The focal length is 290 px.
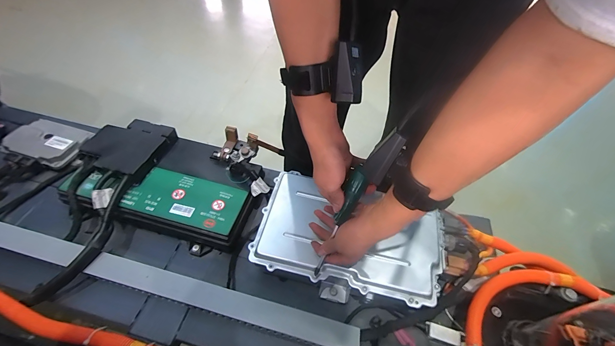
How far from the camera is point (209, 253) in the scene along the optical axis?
0.56 m

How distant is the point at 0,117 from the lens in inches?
27.96

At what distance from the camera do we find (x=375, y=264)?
18.69 inches

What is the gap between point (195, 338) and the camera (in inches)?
18.27

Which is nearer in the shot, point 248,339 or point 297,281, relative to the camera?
point 248,339

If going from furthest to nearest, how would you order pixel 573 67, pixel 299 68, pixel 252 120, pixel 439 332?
pixel 252 120
pixel 439 332
pixel 299 68
pixel 573 67

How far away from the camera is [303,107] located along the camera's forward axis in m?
0.36

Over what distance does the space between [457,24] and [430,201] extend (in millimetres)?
269

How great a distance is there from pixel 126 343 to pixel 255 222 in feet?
0.91

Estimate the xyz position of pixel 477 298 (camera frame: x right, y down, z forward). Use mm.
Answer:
(282, 208, 472)

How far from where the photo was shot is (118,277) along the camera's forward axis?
0.49 metres

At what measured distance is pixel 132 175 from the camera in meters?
0.55

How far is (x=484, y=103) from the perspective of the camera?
245 millimetres

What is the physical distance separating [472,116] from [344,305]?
0.40 m

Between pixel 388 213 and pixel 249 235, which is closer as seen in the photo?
pixel 388 213

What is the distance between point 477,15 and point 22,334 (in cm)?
78.8

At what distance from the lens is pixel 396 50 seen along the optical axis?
0.51 metres

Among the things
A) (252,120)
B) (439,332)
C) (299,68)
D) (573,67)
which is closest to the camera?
(573,67)

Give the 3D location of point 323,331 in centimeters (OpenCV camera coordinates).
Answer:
(2.5, 25.1, 45.5)

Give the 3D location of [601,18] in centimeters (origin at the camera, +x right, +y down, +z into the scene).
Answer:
(16.9, -8.9, 16.4)

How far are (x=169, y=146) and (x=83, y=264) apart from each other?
0.26 metres

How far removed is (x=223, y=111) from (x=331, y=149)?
98.2cm

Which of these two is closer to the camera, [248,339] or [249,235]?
[248,339]
